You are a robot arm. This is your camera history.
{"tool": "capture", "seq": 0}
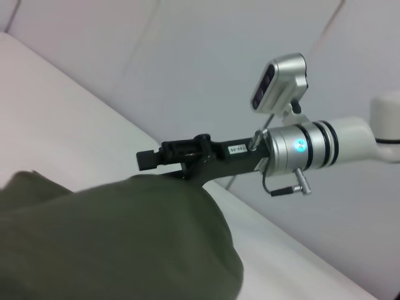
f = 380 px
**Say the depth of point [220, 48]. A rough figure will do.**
Roughly 87cm

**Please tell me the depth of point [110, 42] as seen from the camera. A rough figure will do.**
Roughly 98cm

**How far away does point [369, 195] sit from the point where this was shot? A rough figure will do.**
Roughly 76cm

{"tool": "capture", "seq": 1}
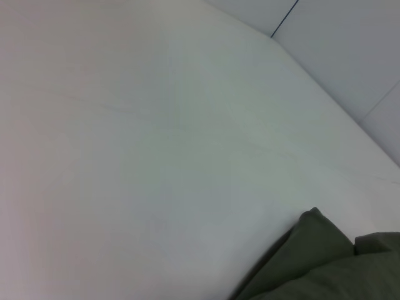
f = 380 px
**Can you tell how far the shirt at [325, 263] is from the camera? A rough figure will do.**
Roughly 33cm

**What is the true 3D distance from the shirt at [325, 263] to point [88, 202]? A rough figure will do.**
Roughly 21cm

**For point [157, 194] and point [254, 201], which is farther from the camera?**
Point [254, 201]

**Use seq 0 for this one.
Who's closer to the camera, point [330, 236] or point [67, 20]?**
Point [330, 236]

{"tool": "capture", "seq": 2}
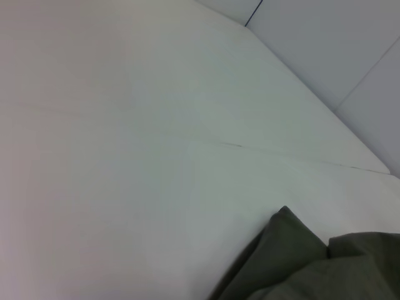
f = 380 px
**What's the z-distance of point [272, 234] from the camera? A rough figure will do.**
Roughly 34cm

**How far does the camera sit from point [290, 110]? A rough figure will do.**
Roughly 70cm

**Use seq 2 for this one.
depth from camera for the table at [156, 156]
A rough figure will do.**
Roughly 34cm

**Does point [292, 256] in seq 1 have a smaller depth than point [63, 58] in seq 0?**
Yes

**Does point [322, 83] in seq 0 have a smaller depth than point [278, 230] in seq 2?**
No

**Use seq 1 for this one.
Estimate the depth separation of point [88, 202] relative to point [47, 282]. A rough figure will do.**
Roughly 5cm

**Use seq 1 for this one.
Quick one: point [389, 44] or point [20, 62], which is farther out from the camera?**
Point [389, 44]

